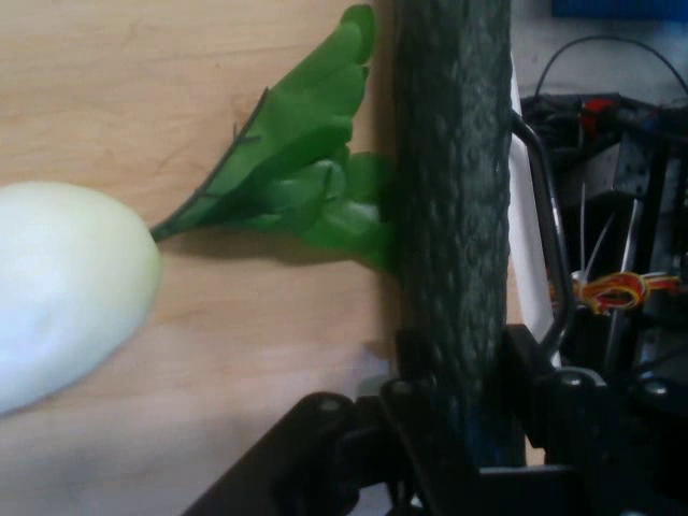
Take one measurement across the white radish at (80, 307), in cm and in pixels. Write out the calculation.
Actual size ≈ 5.2 cm
Edges: (80, 186), (80, 377)
Size in the image = 377 - 186 = 191 px
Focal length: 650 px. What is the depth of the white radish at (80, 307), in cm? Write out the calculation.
Distance = focal length · actual size / size in the image = 650 · 5.2 / 191 = 17.7 cm
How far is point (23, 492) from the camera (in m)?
0.197
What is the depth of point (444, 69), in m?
0.178
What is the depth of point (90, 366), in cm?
17.0
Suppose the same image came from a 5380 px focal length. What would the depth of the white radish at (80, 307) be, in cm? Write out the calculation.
Distance = focal length · actual size / size in the image = 5380 · 5.2 / 191 = 146.5 cm
